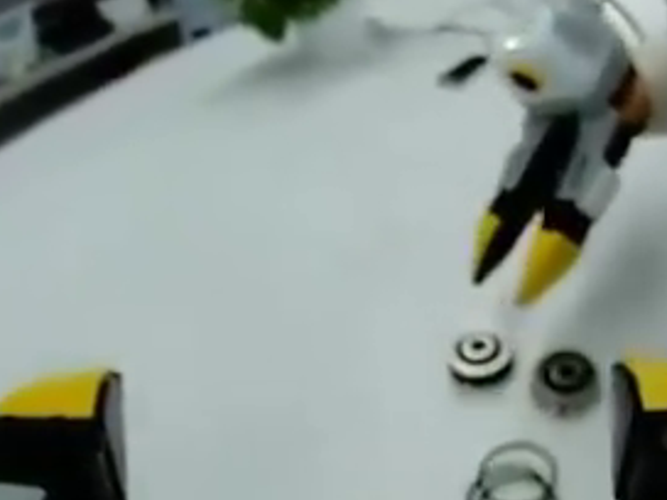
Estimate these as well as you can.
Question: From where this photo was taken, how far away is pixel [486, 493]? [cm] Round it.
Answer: 26 centimeters

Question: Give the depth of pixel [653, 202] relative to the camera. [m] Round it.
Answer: 0.41 meters

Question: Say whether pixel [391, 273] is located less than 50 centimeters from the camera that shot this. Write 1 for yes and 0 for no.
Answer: 1

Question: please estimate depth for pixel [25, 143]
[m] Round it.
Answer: 0.93 meters

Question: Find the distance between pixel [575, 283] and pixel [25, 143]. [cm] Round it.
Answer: 102 centimeters

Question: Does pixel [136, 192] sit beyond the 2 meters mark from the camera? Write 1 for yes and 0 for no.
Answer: 0

